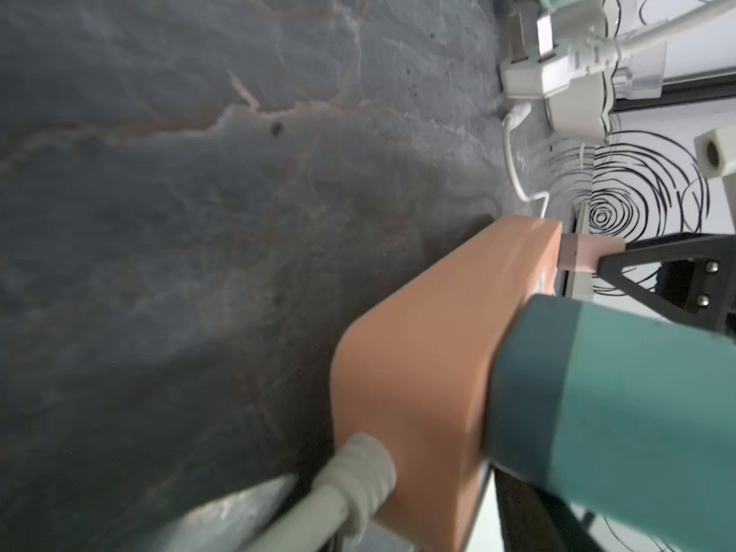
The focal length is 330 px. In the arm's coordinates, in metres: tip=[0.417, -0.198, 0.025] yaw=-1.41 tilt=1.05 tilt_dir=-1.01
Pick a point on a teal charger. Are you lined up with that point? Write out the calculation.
Teal charger: pixel (631, 420)
Spot straight below the gripper: (365, 424)
Error right in the image: about -0.009 m (as if seen from straight overhead; perspective puts the point's pixel right of the landing spot)
Error up in the image: about 0.028 m
Image right, in the arm's axes = (cos(yaw), sin(yaw)) = (cos(-1.41), sin(-1.41)) = (0.160, -0.987)
Image up, in the arm's axes = (-sin(yaw), cos(yaw)) = (0.987, 0.160)
Move = error right * image right + error up * image up = -0.009 * (0.160, -0.987) + 0.028 * (0.987, 0.160) = (0.026, 0.013) m
Target = tip + move = (0.417, -0.198) + (0.026, 0.013) = (0.443, -0.185) m
Length of the move = sqrt(0.026^2 + 0.013^2) = 0.029 m
Lined up (within 0.02 m)? 0.029 >= 0.02, so no
